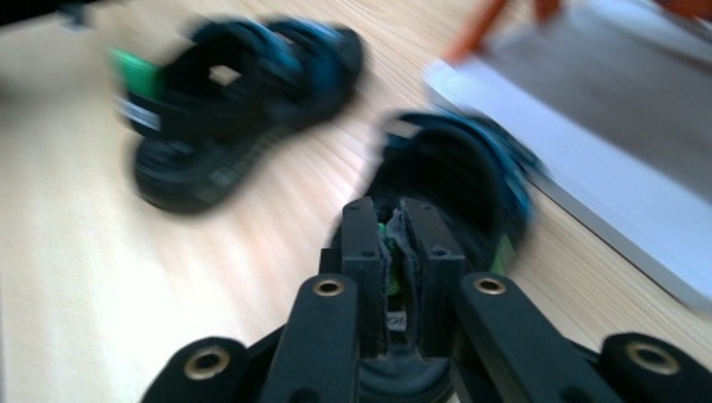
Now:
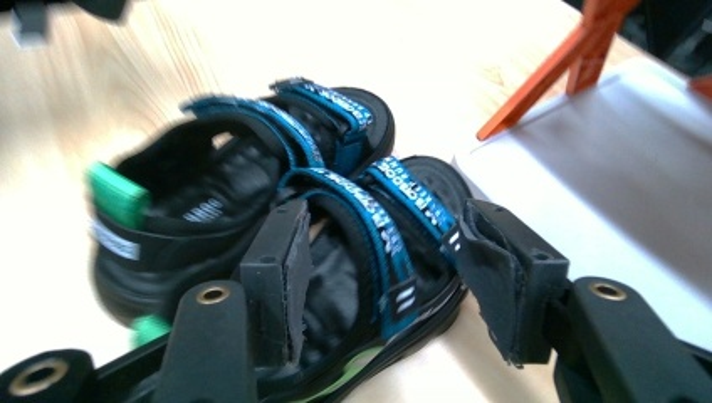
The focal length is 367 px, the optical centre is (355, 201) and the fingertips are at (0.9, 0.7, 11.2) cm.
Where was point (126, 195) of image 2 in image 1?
[146, 70]
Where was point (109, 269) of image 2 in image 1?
[145, 155]
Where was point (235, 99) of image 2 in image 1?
[230, 20]
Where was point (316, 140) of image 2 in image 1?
[299, 58]
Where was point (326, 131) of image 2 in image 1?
[307, 53]
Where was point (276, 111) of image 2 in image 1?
[263, 28]
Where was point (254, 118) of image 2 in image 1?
[245, 32]
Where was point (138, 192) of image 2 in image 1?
[155, 67]
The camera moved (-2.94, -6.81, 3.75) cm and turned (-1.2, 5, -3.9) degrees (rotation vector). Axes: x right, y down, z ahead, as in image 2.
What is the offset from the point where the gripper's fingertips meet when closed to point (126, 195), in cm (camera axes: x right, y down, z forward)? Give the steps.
Match in image 1: (146, 70)
Lens distortion: small
With the camera's turn undone = (146, 70) rotated by (1.2, -5, 3.9) degrees = (110, 38)
Disparity in y = 38 − 195 = -157 px
Pixels from centre = 38 − 201 = -163 px
Depth = (focal length × move down − pixels from centre × move ahead) / disparity = (367 × (-6.81) − (-163) × 3.75) / (-157) = (-2499.27 − (-611.25)) / (-157) = -1888.02 / (-157) = 12.0 cm
Right of the camera = (x − centre x) × depth / focal length = (126 − 355) × 12.0 / 367 = -7.5 cm
Down from the camera = (y − centre y) × depth / focal length = (195 − 201) × 12.0 / 367 = -0.2 cm
Offset = (right, down, depth) − fingertips = (-7.5, -0.2, 12.0) − (0.9, 0.7, 11.2) = (-8.4, -0.9, 0.8) cm
Between the fingers? no
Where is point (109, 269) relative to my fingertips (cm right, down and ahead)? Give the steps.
Match in image 1: (145, 155)
Lens distortion: small
With the camera's turn undone = (145, 155) rotated by (1.2, -5, 3.9) degrees = (104, 128)
Disparity in y = 128 − 269 = -141 px
Pixels from centre = 128 − 201 = -73 px
Depth = (focal length × move down − pixels from centre × move ahead) / disparity = (367 × (-6.81) − (-73) × 3.75) / (-141) = (-2499.27 − (-273.75)) / (-141) = -2225.52 / (-141) = 15.8 cm
Right of the camera = (x − centre x) × depth / focal length = (109 − 355) × 15.8 / 367 = -10.6 cm
Down from the camera = (y − centre y) × depth / focal length = (269 − 201) × 15.8 / 367 = 2.9 cm
Offset = (right, down, depth) − fingertips = (-10.6, 2.9, 15.8) − (0.9, 0.7, 11.2) = (-11.5, 2.2, 4.6) cm
Between the fingers? no
